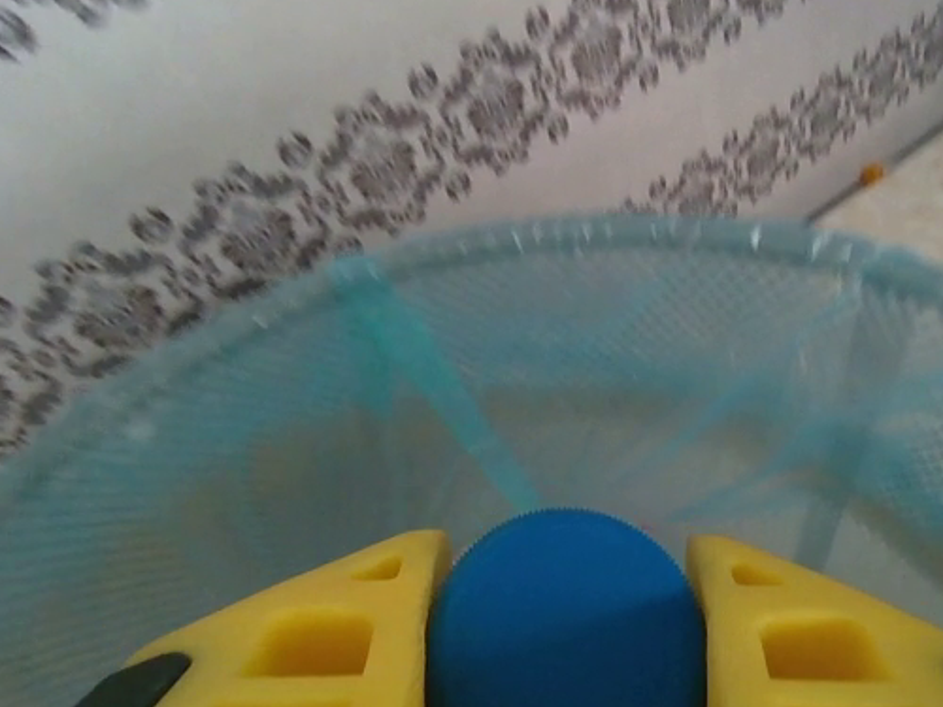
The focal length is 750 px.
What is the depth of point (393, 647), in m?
0.068
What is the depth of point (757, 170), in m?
0.495
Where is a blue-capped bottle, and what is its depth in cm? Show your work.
Location: (566, 660)
Endpoints: (429, 632), (702, 632)
Apparent size = 702 - 429 = 273 px
Real size ~ 2.7 cm
Depth = focal length * real size / apparent size = 750 * 2.7 / 273 = 7.4 cm
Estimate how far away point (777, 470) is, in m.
0.197
